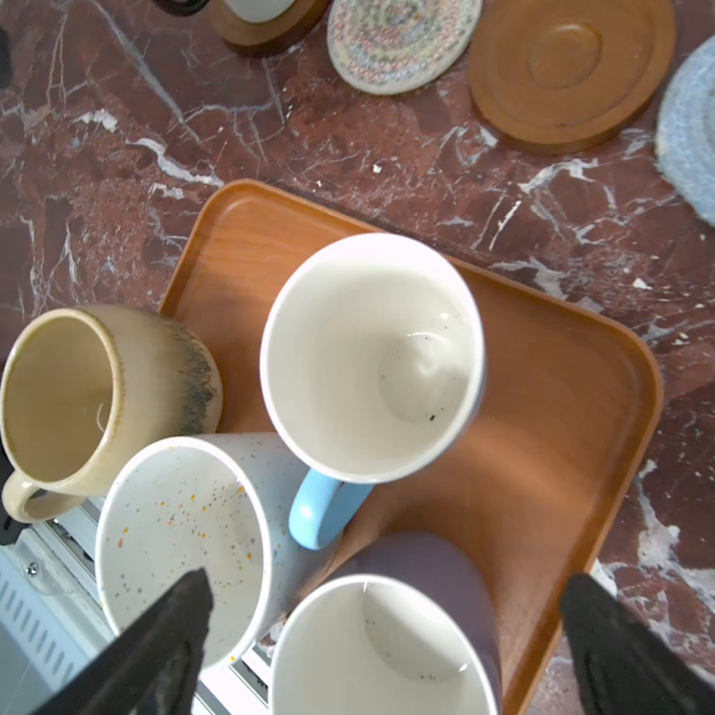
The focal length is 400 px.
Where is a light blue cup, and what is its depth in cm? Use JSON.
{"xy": [389, 408], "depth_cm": 23.7}
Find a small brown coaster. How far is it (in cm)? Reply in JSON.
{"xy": [559, 93], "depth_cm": 23.1}
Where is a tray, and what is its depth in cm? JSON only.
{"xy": [524, 493], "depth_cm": 21.6}
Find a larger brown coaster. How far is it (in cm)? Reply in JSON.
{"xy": [254, 38], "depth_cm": 29.9}
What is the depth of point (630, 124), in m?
0.225
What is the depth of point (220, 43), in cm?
32.4
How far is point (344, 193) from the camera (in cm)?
27.5
